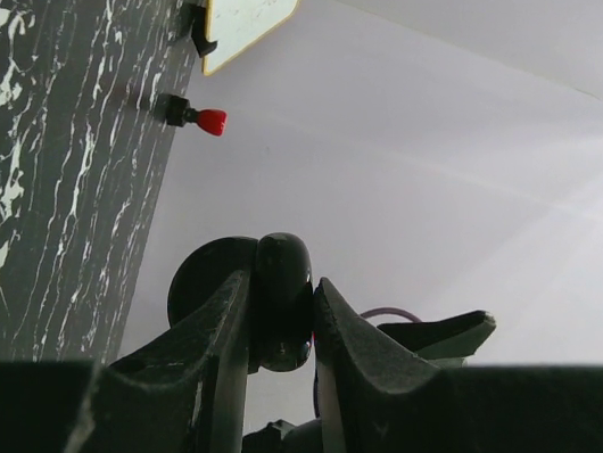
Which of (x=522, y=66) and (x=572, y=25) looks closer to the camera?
(x=572, y=25)

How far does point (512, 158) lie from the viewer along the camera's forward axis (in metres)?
0.852

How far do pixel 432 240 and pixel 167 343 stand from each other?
77.5 centimetres

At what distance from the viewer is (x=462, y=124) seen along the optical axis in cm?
83.9

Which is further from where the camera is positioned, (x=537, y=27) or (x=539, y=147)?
(x=539, y=147)

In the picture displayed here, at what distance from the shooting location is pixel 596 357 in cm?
85.4

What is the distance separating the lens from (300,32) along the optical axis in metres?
0.793

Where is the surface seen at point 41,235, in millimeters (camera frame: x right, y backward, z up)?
(-154, -258, -5)

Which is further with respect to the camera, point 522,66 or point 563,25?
point 522,66

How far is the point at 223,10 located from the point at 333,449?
59.0 centimetres

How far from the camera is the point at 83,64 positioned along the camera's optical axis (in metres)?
0.258

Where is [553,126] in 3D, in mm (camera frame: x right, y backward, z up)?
(488, -873, 193)

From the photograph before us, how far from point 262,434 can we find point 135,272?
37.0 centimetres

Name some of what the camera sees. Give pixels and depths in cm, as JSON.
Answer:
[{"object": "charging case", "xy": [285, 254], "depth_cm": 14.2}]

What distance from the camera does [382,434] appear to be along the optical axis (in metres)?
0.052

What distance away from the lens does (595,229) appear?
87.2 cm

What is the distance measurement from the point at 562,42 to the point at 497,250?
1.233ft

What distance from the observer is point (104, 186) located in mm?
370
